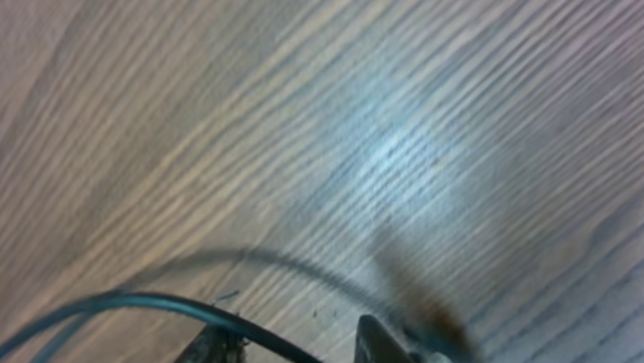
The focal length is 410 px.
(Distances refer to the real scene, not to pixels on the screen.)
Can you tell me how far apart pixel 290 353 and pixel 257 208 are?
7.7 centimetres

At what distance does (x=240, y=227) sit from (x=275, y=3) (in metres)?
0.122

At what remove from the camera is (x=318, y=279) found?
8.21 inches

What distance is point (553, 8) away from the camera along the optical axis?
18.1 centimetres

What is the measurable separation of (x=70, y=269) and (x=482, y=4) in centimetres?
28.0

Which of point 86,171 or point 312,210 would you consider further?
point 86,171

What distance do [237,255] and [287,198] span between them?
4.3 centimetres

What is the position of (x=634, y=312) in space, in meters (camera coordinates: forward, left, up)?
(0.170, -0.126, -0.053)

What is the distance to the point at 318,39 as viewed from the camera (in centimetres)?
21.1

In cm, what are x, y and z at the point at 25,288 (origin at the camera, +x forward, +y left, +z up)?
(26.8, 20.1, -7.3)

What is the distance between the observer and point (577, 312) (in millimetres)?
176

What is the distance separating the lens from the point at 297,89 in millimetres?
214

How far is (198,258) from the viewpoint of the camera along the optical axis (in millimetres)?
229

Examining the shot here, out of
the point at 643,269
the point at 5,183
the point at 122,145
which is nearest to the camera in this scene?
the point at 643,269

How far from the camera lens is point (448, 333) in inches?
7.49

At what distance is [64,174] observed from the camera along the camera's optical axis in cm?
26.0

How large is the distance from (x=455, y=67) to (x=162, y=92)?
16.2cm

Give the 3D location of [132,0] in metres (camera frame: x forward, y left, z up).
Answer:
(0.247, 0.116, 0.111)

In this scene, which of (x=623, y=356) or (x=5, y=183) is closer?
(x=623, y=356)

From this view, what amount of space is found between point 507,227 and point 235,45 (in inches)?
6.54

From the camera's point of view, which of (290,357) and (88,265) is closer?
(290,357)

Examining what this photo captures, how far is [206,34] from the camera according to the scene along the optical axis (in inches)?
9.08

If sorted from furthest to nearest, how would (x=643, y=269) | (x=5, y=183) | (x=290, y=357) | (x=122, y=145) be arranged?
(x=5, y=183)
(x=122, y=145)
(x=290, y=357)
(x=643, y=269)
